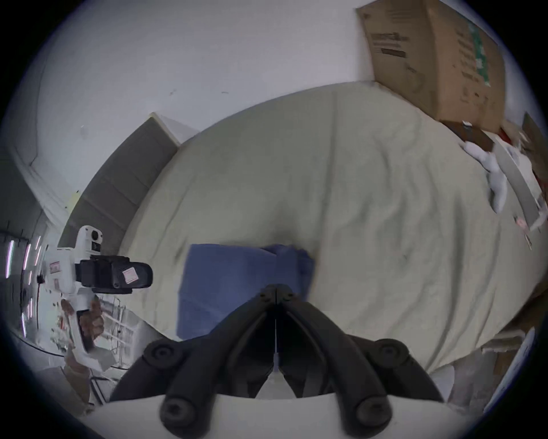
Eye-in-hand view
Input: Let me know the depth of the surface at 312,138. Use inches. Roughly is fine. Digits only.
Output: 16
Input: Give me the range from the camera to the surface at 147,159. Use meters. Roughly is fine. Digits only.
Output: 0.83
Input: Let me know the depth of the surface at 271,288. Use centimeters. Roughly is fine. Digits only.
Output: 10
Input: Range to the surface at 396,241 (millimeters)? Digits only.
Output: 199
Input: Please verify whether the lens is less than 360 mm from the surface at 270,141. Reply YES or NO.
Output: NO
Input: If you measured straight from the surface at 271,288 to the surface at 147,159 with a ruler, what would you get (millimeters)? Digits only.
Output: 1207
